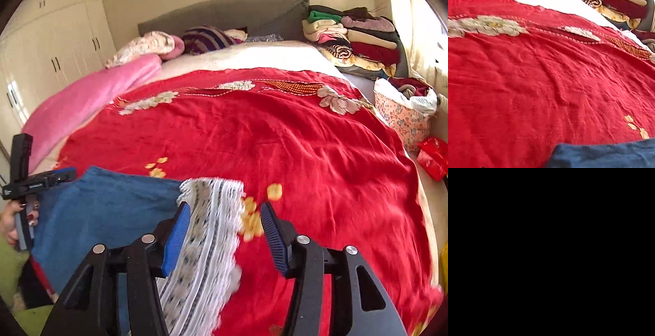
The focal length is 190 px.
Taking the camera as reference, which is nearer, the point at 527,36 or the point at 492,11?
the point at 527,36

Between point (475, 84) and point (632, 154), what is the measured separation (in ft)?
0.594

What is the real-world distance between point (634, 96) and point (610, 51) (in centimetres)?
13.8

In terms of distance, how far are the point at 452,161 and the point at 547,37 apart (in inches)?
11.78

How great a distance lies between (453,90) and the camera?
0.577 ft

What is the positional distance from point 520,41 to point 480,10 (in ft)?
0.612

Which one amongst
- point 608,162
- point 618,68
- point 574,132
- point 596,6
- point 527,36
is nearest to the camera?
point 608,162

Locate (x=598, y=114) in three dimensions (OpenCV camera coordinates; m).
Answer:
(0.058, 0.036, 0.235)

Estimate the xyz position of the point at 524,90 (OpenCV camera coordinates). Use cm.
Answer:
(-3.0, 0.7, 21.7)

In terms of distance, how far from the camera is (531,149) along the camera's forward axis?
0.159m

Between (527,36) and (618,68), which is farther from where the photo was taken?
(618,68)

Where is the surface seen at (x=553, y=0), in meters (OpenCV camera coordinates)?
(0.016, -0.364, 0.787)

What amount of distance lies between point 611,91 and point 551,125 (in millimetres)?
147

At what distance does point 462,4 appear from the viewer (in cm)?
42.4

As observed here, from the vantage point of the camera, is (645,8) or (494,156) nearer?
(494,156)

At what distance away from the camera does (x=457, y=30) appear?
29.5 cm

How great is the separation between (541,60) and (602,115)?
11.8 cm

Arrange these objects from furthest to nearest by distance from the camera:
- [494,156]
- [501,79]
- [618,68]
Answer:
[618,68], [501,79], [494,156]

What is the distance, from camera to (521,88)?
21.7cm

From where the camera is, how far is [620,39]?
21.70 inches

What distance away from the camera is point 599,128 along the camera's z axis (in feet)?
0.702

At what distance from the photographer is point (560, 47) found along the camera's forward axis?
34.2 cm

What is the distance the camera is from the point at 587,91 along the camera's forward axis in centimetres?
26.3
